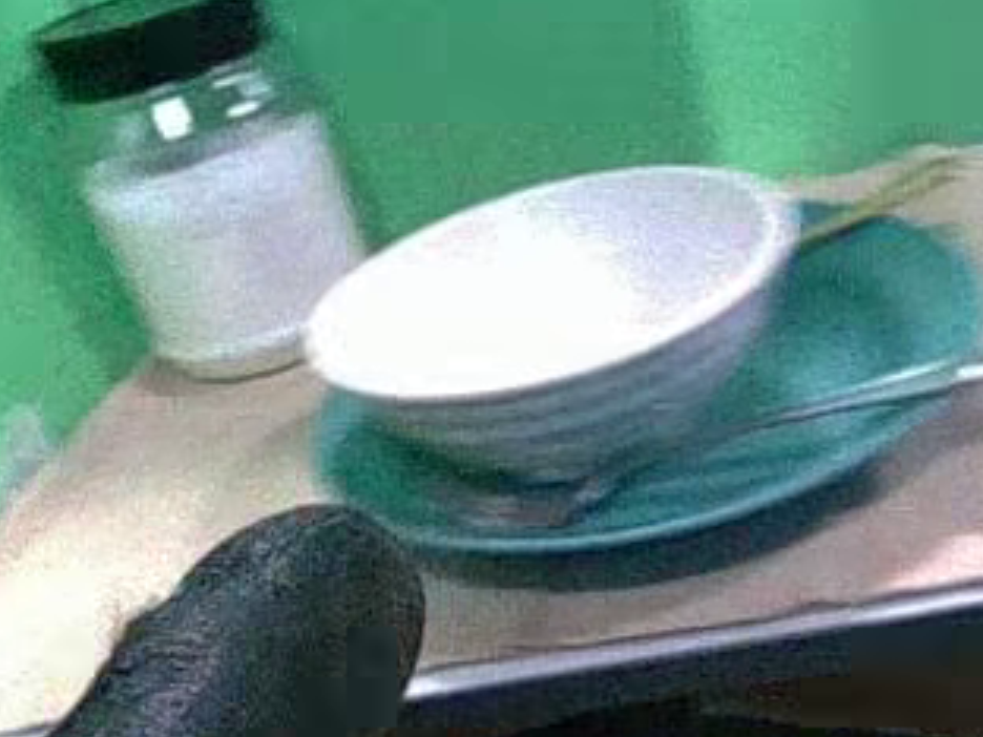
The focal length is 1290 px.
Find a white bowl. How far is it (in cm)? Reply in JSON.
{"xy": [546, 332], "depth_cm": 46.7}
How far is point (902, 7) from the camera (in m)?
0.57
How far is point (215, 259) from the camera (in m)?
0.54
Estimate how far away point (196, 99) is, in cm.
51.5
